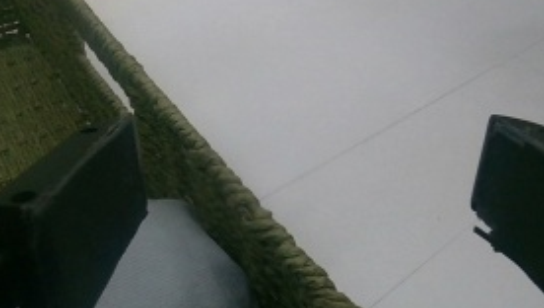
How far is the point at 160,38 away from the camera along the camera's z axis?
373 millimetres

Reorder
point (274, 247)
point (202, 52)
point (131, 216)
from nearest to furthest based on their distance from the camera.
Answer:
point (131, 216) → point (274, 247) → point (202, 52)

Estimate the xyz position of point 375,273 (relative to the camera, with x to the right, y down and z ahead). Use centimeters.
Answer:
(6.0, 6.9, 24.3)

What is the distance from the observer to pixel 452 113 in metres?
0.343

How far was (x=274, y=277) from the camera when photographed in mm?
129

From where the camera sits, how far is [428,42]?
40.5cm

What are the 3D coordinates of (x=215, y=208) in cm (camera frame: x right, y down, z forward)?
(-1.9, 1.9, 14.7)

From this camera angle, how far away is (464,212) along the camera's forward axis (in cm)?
27.8

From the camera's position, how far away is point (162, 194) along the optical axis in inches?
8.32

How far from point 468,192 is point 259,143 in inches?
5.83

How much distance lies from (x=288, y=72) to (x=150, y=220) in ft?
0.756

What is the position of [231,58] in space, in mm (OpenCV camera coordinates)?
(-34, -79, 364)

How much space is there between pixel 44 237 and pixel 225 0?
389 millimetres

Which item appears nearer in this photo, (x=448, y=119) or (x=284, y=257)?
(x=284, y=257)

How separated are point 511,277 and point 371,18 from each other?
0.273m

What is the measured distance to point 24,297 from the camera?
0.228ft

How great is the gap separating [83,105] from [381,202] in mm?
210

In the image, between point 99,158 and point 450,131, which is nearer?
point 99,158

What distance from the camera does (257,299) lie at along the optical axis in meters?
0.148

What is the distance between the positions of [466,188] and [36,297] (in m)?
0.282

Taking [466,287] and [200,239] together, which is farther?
[466,287]

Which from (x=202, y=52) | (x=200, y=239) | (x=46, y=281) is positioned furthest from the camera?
(x=202, y=52)

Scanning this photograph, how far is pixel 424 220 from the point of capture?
0.891 ft
